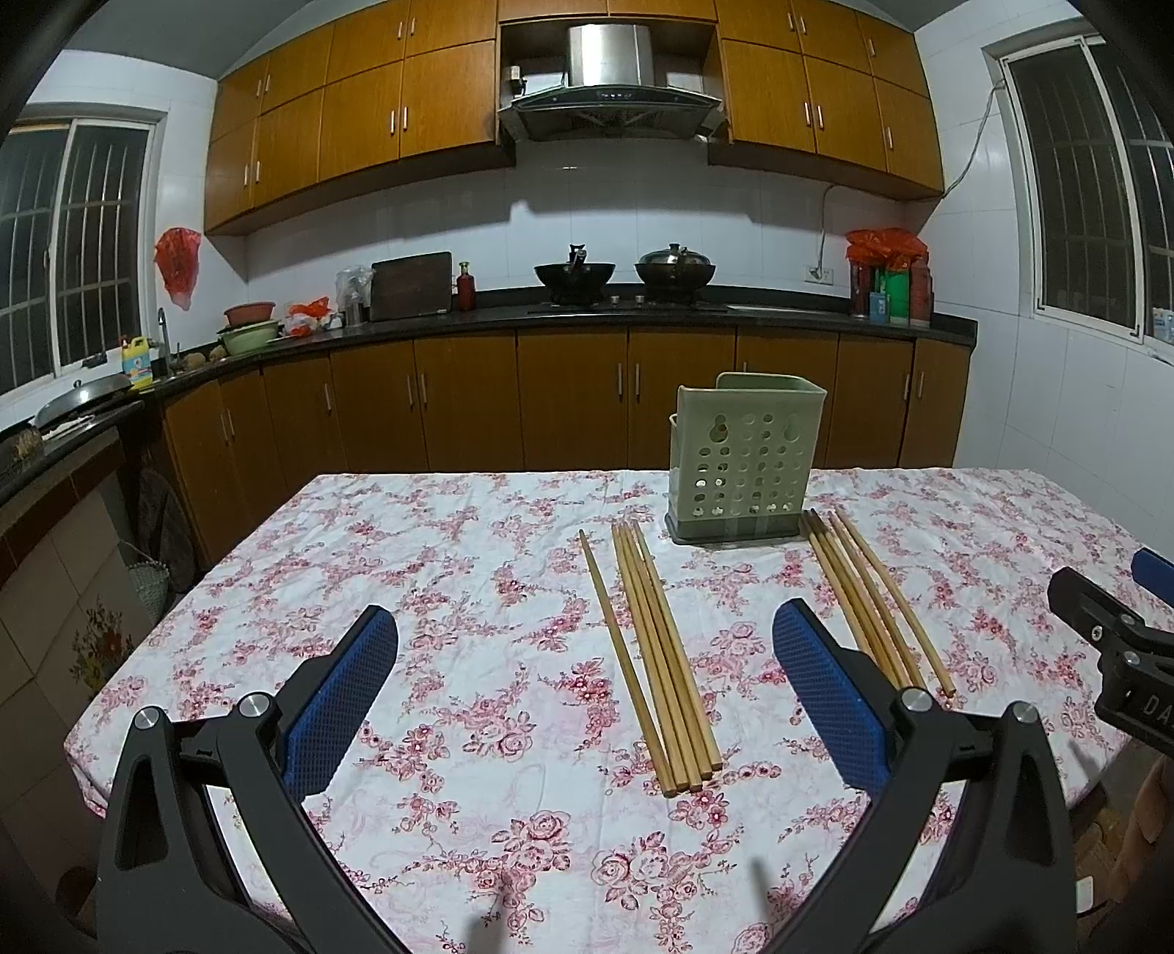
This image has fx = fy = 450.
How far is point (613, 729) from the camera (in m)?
0.228
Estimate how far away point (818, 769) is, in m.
0.184
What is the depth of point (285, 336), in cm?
188.1
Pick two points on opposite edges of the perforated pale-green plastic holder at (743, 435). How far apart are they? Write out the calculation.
Physical size ≈ 15.8 cm
Edges: (743, 540), (749, 373)
Size in the image = √((749 − 743)² + (540 − 373)²) = 167 px
